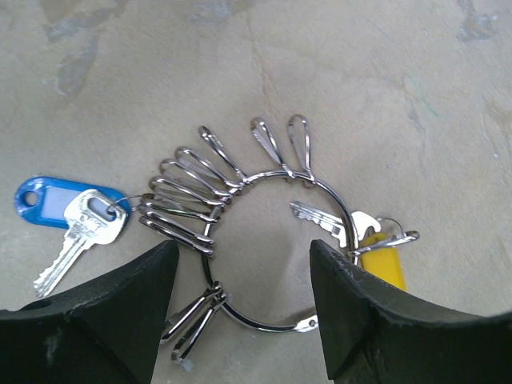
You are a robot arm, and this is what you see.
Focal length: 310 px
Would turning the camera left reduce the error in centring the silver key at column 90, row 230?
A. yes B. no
A.
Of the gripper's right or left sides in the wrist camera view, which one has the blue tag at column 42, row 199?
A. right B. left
B.
